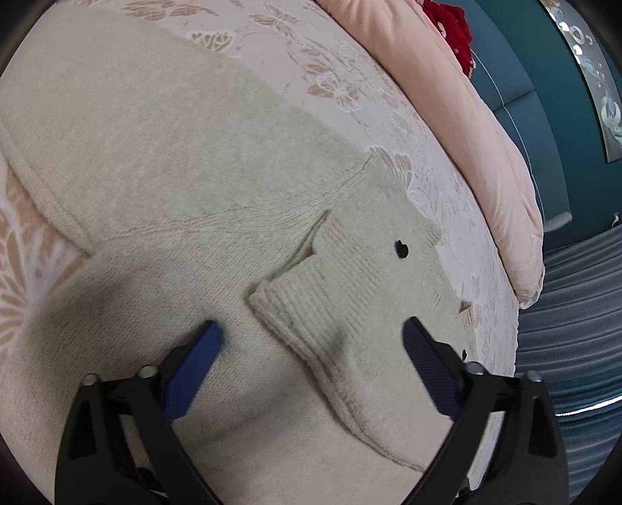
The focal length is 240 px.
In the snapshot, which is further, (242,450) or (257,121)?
(257,121)

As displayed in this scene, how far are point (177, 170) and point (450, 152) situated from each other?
63.4cm

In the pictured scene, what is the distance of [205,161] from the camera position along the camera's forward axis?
0.130m

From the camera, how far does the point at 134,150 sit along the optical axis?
101mm

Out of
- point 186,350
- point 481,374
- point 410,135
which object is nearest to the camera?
point 481,374

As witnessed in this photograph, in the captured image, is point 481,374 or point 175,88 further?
point 175,88

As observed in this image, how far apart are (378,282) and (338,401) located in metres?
0.101

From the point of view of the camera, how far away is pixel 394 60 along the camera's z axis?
1.281ft

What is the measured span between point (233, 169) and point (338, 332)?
125mm

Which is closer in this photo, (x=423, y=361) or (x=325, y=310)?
(x=423, y=361)

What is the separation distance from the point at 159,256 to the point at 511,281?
1.329m

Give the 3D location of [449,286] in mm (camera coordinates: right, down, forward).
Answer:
(200, 48, 301)

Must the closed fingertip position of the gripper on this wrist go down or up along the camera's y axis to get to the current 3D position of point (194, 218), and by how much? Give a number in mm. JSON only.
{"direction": "up", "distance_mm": 53}

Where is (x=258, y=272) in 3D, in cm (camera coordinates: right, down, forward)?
(-3.0, 1.2, 13.6)

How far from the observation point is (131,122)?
10.0 cm

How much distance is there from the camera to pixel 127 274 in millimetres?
84

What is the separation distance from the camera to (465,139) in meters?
0.463

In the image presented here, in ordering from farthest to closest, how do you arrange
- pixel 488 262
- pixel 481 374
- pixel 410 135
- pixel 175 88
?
pixel 488 262
pixel 410 135
pixel 175 88
pixel 481 374

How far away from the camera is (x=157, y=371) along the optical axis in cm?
6.3

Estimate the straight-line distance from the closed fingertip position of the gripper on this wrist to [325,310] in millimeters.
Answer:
17

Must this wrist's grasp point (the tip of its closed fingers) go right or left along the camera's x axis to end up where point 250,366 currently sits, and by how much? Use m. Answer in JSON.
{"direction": "left", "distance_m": 0.032}

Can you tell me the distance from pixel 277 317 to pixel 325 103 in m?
0.221

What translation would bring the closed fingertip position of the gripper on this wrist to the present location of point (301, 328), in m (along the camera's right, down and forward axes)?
(-0.005, 0.008, 0.000)

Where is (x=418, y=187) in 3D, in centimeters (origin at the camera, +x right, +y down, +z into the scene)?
(15.6, -9.4, 31.3)

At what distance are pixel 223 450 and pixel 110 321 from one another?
0.087 metres

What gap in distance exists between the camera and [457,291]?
0.328m

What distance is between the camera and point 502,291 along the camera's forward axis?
68.9cm
